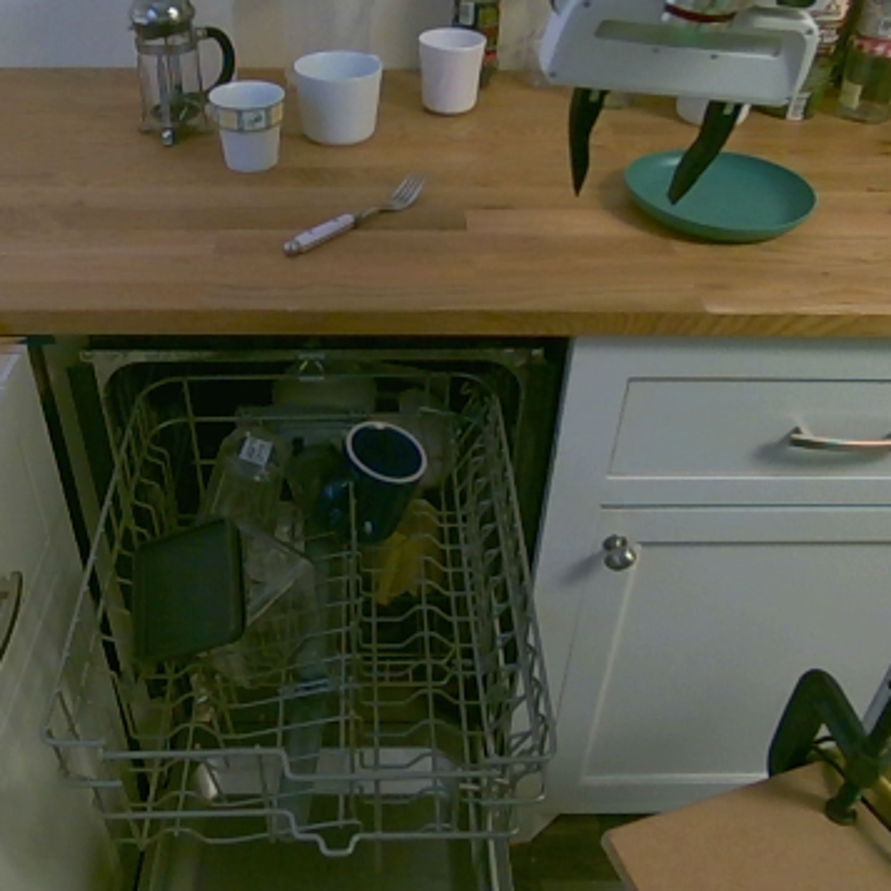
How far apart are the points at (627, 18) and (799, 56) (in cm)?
13.2
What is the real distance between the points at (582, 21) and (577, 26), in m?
0.005
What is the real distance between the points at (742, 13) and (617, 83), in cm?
9.5
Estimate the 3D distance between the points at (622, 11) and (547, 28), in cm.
5.5
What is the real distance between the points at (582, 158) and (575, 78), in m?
0.074
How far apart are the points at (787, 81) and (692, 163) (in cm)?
9.1
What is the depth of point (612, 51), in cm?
73.4
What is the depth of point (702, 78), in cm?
74.7
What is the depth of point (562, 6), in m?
0.716
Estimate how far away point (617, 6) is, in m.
0.710
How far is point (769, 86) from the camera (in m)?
0.750
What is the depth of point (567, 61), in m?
0.740
